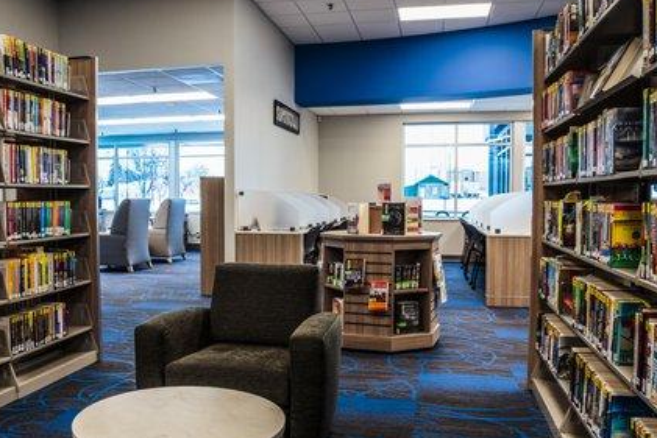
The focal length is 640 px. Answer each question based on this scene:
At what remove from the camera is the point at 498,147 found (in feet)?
39.4

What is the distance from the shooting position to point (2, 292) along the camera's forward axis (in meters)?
3.58

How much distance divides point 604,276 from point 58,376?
10.7 feet

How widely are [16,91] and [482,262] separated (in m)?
6.37

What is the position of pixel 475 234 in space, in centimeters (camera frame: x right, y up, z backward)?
(201, -22, -895)

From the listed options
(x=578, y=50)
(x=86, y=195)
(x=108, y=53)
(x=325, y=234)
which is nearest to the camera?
(x=578, y=50)

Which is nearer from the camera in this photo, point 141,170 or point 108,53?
point 108,53

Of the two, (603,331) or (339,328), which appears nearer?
(603,331)

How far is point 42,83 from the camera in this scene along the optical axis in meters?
3.92

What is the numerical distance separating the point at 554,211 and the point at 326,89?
19.8 ft

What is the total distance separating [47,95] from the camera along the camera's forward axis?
415cm

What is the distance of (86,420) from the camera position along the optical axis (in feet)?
6.36

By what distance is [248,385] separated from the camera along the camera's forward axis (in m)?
2.71

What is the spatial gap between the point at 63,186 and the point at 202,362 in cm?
199

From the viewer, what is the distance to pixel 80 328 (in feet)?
14.5

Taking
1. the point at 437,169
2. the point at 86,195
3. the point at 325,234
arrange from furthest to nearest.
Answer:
the point at 437,169, the point at 325,234, the point at 86,195

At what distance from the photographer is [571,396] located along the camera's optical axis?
295cm

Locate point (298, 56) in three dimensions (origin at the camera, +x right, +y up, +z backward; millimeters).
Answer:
(-437, 2343, -9253)

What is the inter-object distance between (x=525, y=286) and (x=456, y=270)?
11.1ft

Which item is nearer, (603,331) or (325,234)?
(603,331)

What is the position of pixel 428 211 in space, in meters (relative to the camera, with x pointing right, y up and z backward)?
(1.86, 0.14, -12.12)

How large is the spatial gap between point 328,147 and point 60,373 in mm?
8359

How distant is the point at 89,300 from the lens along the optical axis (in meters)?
4.49
